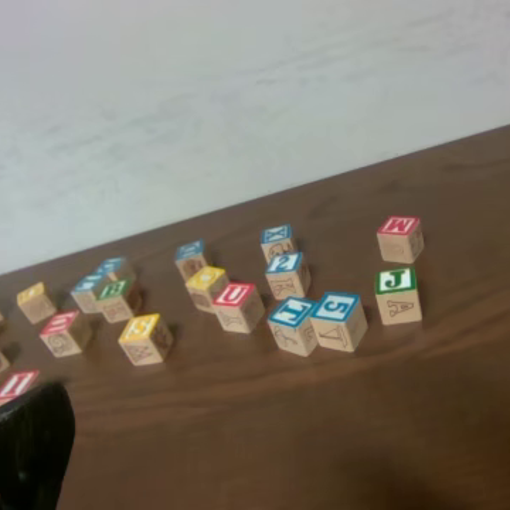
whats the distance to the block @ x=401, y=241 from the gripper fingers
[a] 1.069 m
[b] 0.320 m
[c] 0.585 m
b
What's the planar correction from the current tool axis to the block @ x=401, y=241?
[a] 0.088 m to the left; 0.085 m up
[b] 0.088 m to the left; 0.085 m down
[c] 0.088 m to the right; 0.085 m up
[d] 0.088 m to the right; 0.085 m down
d
